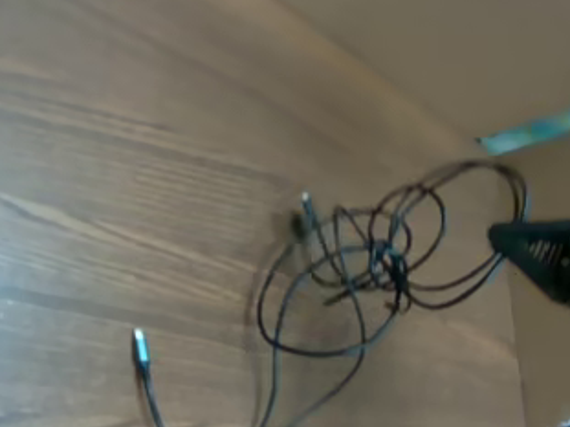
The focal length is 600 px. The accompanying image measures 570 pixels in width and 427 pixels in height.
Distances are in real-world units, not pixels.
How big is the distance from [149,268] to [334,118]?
0.39 m

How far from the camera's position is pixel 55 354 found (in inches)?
17.67

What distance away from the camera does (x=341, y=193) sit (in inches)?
31.20

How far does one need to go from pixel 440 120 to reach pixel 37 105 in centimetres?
75.7

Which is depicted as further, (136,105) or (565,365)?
(565,365)

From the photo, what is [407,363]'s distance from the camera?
0.81 m

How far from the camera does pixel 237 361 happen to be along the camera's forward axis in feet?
1.91

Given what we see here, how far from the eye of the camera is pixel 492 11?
0.84 meters

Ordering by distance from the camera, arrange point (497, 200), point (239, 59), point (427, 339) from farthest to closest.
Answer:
1. point (497, 200)
2. point (427, 339)
3. point (239, 59)

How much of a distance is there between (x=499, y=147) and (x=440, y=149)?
211mm

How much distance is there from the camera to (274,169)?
70.5 centimetres

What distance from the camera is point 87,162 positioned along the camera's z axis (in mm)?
519

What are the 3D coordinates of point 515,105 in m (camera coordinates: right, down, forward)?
(0.395, -0.184, 1.057)

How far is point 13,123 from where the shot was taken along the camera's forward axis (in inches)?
18.79

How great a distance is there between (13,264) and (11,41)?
0.19 meters

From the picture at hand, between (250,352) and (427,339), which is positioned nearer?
(250,352)

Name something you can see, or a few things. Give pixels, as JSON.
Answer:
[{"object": "cables", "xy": [372, 261]}]

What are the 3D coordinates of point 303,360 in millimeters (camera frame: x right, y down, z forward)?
(19, 163, 654)
